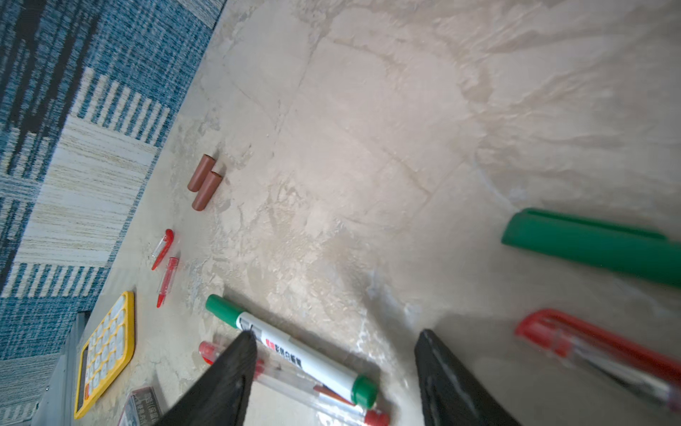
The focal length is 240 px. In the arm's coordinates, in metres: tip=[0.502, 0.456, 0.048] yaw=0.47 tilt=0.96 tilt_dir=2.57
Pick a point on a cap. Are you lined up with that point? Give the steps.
Cap: pixel (365, 391)
Spot straight below the gripper: (365, 337)
Error right in the picture ≈ 0.003 m
Error up in the picture ≈ -0.017 m
Picture right, in the arm's axes = (cos(yaw), sin(yaw)) = (cos(0.47), sin(0.47)) = (0.892, 0.453)
Picture up, in the arm's axes = (-sin(yaw), cos(yaw)) = (-0.453, 0.892)
Move = error right × picture right + error up × picture up = 0.003 × (0.892, 0.453) + (-0.017) × (-0.453, 0.892) = (0.010, -0.014) m
Target = tip + move = (0.502, 0.456) + (0.010, -0.014) = (0.512, 0.442) m
Distance to move = √(0.010² + (-0.014)²) = 0.017 m
Lined up (within 0.02 m)? 0.017 < 0.02, so yes
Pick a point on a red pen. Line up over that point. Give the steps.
Red pen: pixel (166, 283)
Spot straight below the gripper: (365, 337)
Error right in the picture ≈ -0.235 m
Error up in the picture ≈ 0.030 m
Picture right, in the arm's axes = (cos(yaw), sin(yaw)) = (cos(0.47), sin(0.47)) = (0.892, 0.453)
Picture up, in the arm's axes = (-sin(yaw), cos(yaw)) = (-0.453, 0.892)
Move = error right × picture right + error up × picture up = -0.235 × (0.892, 0.453) + 0.030 × (-0.453, 0.892) = (-0.223, -0.080) m
Target = tip + move = (0.502, 0.456) + (-0.223, -0.080) = (0.279, 0.376) m
Distance to move = √((-0.223)² + (-0.080)²) = 0.237 m
Lined up already (within 0.02 m)? 0.237 ≥ 0.02, so no
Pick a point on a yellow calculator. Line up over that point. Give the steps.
Yellow calculator: pixel (107, 351)
Spot straight below the gripper: (365, 337)
Error right in the picture ≈ -0.350 m
Error up in the picture ≈ -0.041 m
Picture right, in the arm's axes = (cos(yaw), sin(yaw)) = (cos(0.47), sin(0.47)) = (0.892, 0.453)
Picture up, in the arm's axes = (-sin(yaw), cos(yaw)) = (-0.453, 0.892)
Move = error right × picture right + error up × picture up = -0.350 × (0.892, 0.453) + (-0.041) × (-0.453, 0.892) = (-0.294, -0.195) m
Target = tip + move = (0.502, 0.456) + (-0.294, -0.195) = (0.208, 0.261) m
Distance to move = √((-0.294)² + (-0.195)²) = 0.353 m
Lined up already (within 0.02 m)? 0.353 ≥ 0.02, so no
